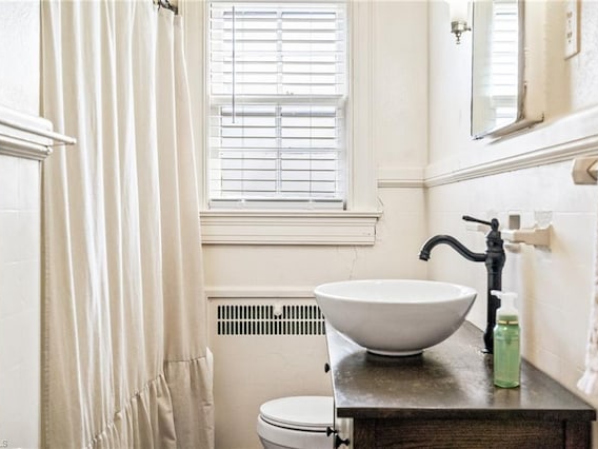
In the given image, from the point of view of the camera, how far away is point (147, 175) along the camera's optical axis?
6.30 feet

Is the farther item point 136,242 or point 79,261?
point 136,242

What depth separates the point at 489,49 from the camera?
1545 mm

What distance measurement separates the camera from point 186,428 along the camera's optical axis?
2143 millimetres

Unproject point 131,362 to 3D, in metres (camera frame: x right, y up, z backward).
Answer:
(-0.53, -0.43, -1.77)

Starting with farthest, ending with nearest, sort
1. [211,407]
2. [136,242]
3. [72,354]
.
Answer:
[211,407] → [136,242] → [72,354]

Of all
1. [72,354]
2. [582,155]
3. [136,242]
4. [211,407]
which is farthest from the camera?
[211,407]

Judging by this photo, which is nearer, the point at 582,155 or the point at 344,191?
the point at 582,155

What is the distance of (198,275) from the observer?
221 cm

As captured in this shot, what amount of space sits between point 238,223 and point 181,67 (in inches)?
26.3

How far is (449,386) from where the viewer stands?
1.12 meters

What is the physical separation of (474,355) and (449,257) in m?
0.74

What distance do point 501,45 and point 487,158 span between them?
0.30 m

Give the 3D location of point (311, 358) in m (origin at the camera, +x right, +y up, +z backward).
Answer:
(0.05, -0.57, -2.38)

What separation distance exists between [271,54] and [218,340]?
4.11 feet

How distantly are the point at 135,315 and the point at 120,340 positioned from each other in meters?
0.14

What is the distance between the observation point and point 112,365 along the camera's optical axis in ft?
5.29

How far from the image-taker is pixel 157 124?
2.13 metres

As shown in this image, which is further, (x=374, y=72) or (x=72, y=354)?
(x=374, y=72)

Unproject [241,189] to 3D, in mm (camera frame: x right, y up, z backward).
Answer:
(-252, 155, -2471)

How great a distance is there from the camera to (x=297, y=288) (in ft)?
7.83

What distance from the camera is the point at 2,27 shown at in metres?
1.09

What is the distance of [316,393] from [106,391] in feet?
3.48
